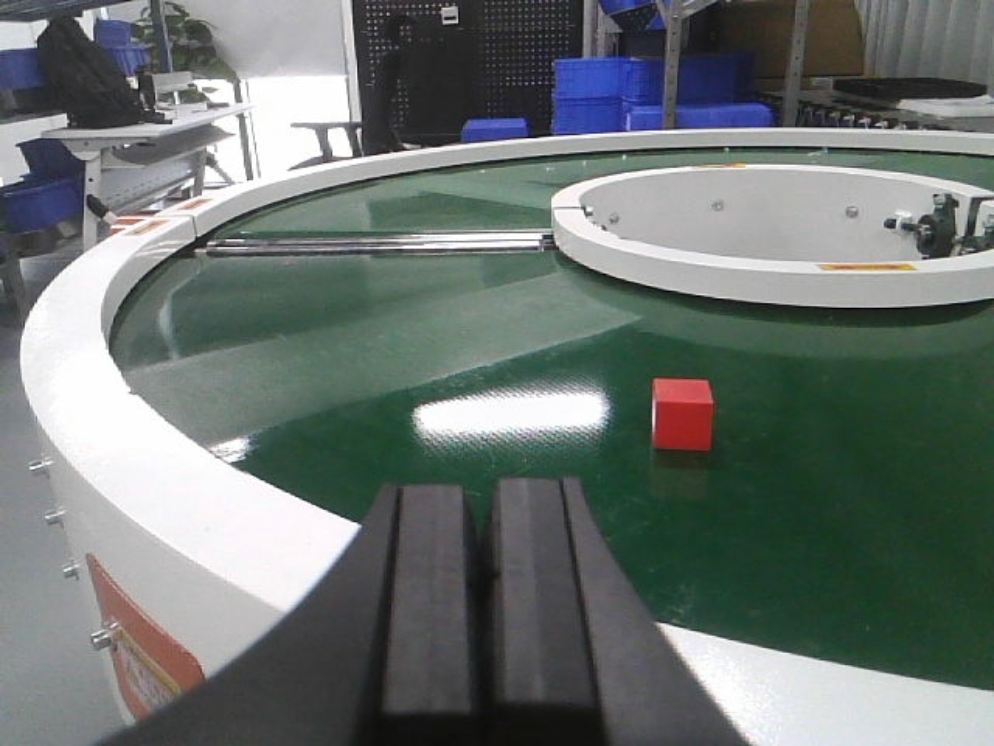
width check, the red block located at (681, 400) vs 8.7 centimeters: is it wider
nope
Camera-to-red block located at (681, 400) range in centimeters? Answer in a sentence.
Measured from the camera, the red block located at (681, 400) is 49.1 centimeters away.
